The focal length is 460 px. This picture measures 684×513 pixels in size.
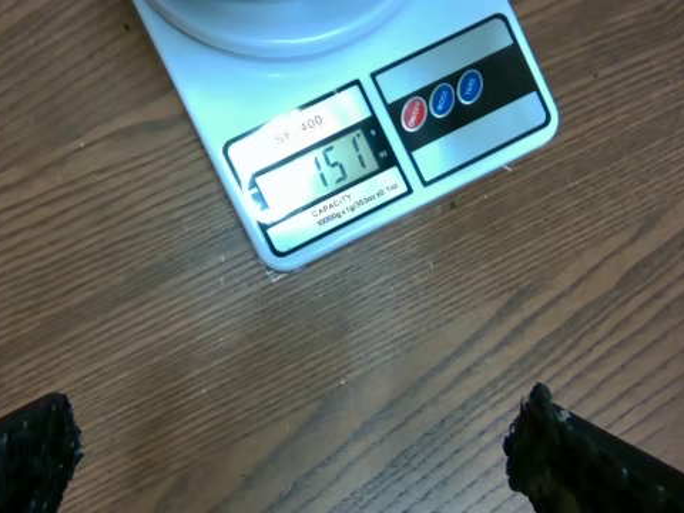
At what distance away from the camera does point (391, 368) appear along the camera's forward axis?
0.217m

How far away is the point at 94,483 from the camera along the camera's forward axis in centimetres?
19.8

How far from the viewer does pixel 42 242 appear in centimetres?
20.5

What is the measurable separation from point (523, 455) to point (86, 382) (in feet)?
0.609

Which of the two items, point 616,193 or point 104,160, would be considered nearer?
point 104,160

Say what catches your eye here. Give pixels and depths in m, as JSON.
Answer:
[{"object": "grey display", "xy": [324, 168], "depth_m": 0.204}, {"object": "scale", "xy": [208, 116], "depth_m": 0.199}]

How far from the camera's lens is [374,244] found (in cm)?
22.1

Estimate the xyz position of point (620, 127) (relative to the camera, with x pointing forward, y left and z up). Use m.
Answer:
(0.239, -0.137, 0.064)

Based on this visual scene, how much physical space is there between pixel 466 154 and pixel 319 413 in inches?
5.32

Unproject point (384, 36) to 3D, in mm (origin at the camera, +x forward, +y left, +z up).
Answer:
(207, -18, 98)

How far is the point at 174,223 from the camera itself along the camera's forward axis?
21.2cm

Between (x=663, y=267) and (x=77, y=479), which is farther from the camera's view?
(x=663, y=267)

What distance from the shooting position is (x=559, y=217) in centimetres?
23.2

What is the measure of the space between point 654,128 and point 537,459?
21.3 centimetres

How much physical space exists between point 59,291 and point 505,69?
0.750 feet

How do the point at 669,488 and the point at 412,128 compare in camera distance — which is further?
the point at 412,128

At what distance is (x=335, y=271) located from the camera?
21.8 cm

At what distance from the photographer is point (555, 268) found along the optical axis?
229 millimetres
